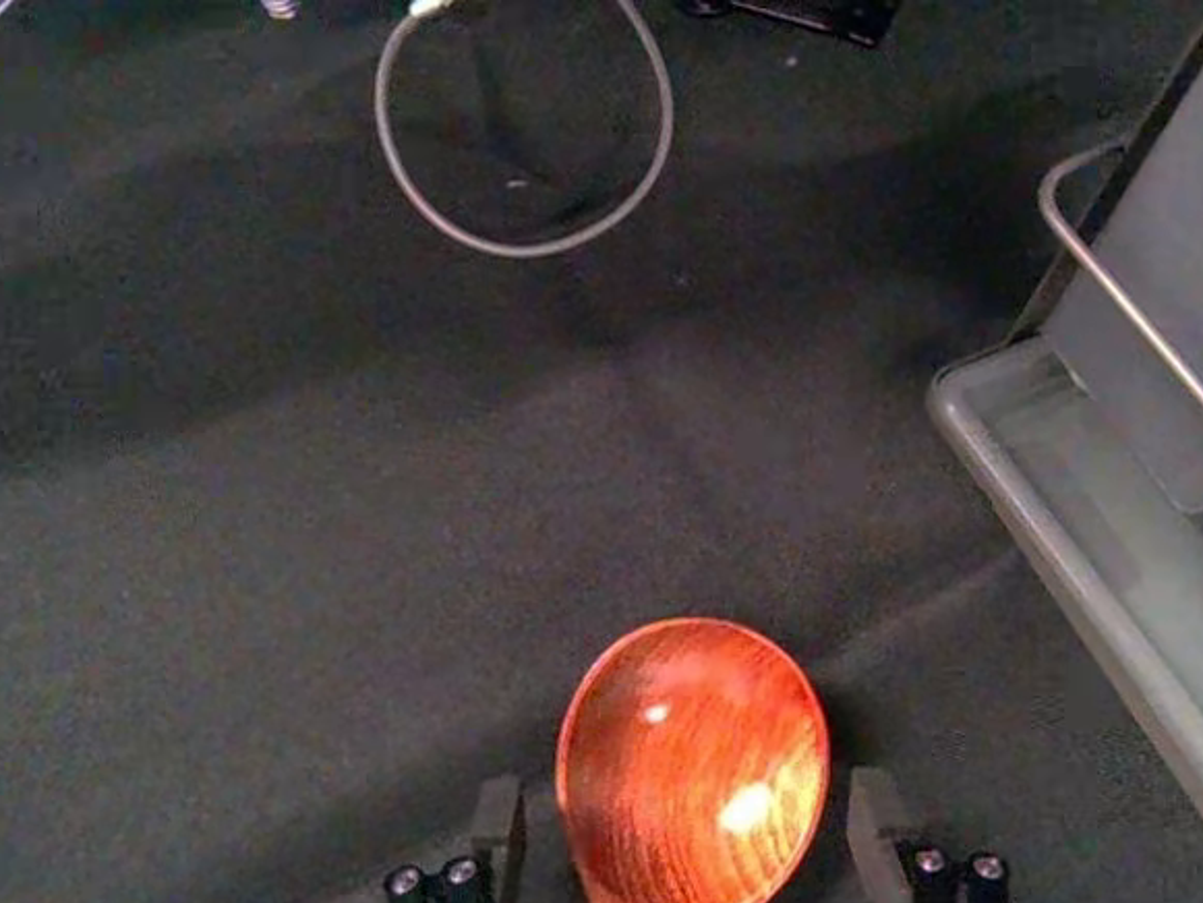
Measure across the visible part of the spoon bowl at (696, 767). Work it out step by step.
Real size ≈ 6.2 cm
Opposite edges: (563, 822), (828, 753)
Size in pixels = sqrt((828 - 563)^2 + (822 - 753)^2) = 274 px
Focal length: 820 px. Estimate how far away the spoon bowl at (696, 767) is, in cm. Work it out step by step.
Distance = focal length * real size / size in pixels = 820 * 6.2 / 274 = 18.6 cm
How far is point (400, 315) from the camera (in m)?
0.273
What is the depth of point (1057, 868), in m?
0.192
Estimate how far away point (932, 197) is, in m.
0.287
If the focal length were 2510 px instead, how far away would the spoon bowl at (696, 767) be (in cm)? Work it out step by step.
Distance = focal length * real size / size in pixels = 2510 * 6.2 / 274 = 56.8 cm
